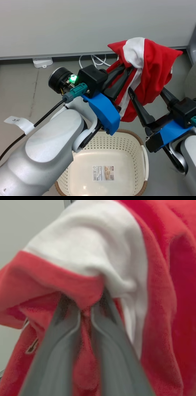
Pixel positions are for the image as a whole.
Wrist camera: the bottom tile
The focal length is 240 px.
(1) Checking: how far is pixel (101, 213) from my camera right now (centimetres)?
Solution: 8.7 cm.
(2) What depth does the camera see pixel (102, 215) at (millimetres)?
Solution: Close to 87 mm.
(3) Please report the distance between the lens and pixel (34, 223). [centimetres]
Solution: It's about 65.0 cm away.
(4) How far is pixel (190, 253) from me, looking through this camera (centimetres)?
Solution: Somewhere near 10.5 cm.
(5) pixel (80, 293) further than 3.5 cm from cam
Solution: Yep.
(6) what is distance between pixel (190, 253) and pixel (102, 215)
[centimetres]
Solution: Around 4.4 cm.
